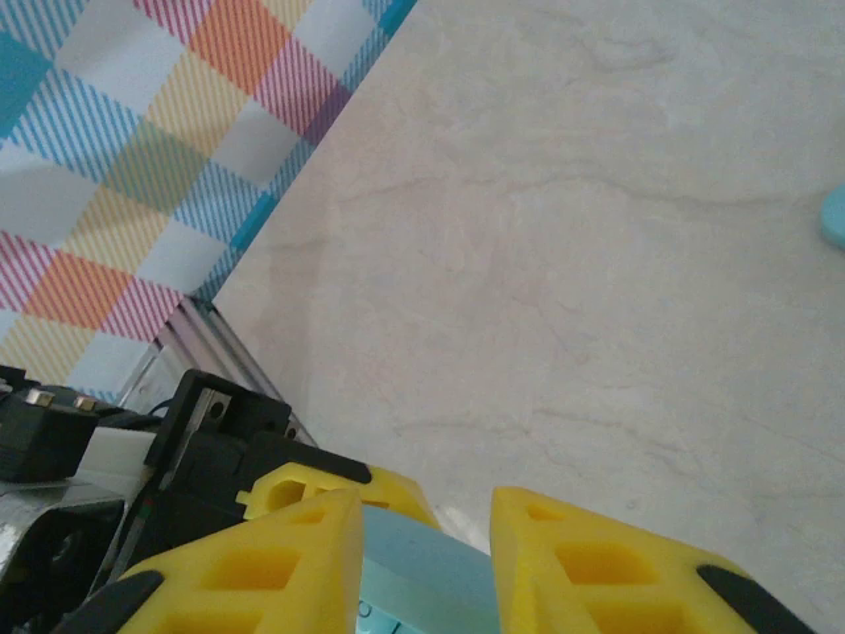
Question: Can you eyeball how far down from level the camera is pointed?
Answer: Approx. 55 deg

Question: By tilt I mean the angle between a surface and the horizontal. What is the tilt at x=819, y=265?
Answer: Approx. 0 deg

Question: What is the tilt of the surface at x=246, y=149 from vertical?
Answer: Approx. 1 deg

